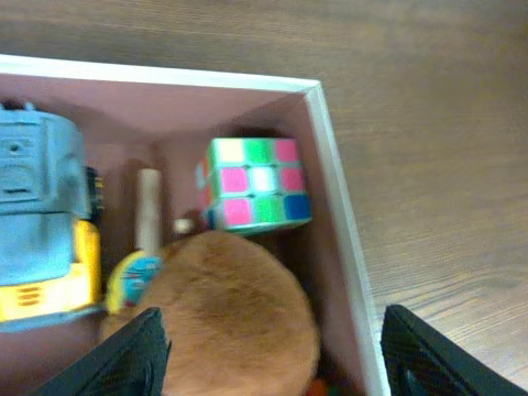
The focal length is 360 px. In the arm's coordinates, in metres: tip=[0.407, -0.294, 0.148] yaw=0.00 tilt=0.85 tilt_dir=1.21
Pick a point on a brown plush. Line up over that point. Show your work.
Brown plush: at (229, 297)
Going straight down, the gripper lands at: (214, 322)
Offset right in the picture ≈ 0.006 m
Offset up in the picture ≈ 0.011 m
Picture right, in the arm's axes = (cos(yaw), sin(yaw)) = (cos(0.00), sin(0.00)) = (1.000, 0.000)
Picture up, in the arm's axes = (-sin(yaw), cos(yaw)) = (0.000, 1.000)
Move = offset right · picture right + offset up · picture up = 0.006 · (1.000, 0.000) + 0.011 · (0.000, 1.000) = (0.006, 0.011) m
Goal = tip + move = (0.407, -0.294) + (0.006, 0.011) = (0.413, -0.283) m
Length of the move = √(0.006² + 0.011²) = 0.013 m
Lined up already (within 0.02 m)? 0.013 < 0.02, so yes
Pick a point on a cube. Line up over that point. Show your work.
Cube: at (251, 185)
Going straight down, the gripper lands at: (214, 322)
Offset right in the picture ≈ 0.023 m
Offset up in the picture ≈ 0.078 m
Picture right, in the arm's axes = (cos(yaw), sin(yaw)) = (cos(0.00), sin(0.00)) = (1.000, 0.000)
Picture up, in the arm's axes = (-sin(yaw), cos(yaw)) = (0.000, 1.000)
Move = offset right · picture right + offset up · picture up = 0.023 · (1.000, 0.000) + 0.078 · (0.000, 1.000) = (0.023, 0.078) m
Goal = tip + move = (0.407, -0.294) + (0.023, 0.078) = (0.430, -0.216) m
Length of the move = √(0.023² + 0.078²) = 0.081 m
Lined up already (within 0.02 m)? 0.081 ≥ 0.02, so no
